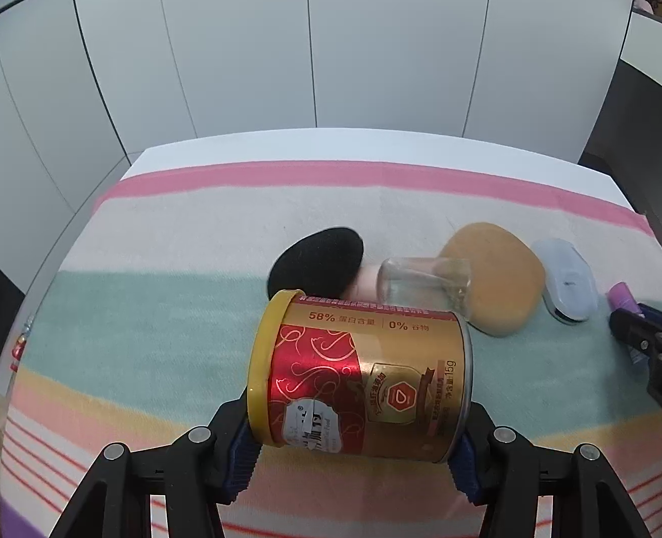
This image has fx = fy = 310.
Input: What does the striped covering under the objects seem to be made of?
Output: Soft fabric
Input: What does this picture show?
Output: A gripper is around a red and gold can with a yellow lid, above a striped cloth with several small items on it, including black and tan puffs.
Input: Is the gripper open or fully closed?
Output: It is partly open, with its fingers on either side of a can.
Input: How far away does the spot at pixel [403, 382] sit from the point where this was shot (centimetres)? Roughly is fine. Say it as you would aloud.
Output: eight centimetres
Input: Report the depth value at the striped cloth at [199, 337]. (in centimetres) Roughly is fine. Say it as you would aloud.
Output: fifteen centimetres
